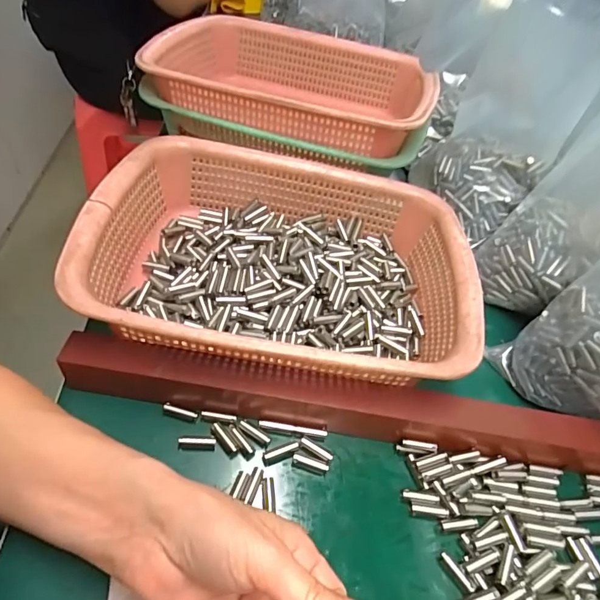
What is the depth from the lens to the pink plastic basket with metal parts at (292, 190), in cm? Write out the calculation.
Opposite edges: (72, 227), (483, 301)
Physical span across the line of sight ≈ 34.4 cm
Span in the image = √((483 - 72)² + (301 - 227)²) = 418 px
Focal length ≈ 440 px
Distance from the camera = focal length · physical span / span in the image = 440 · 34.4 / 418 = 36.2 cm
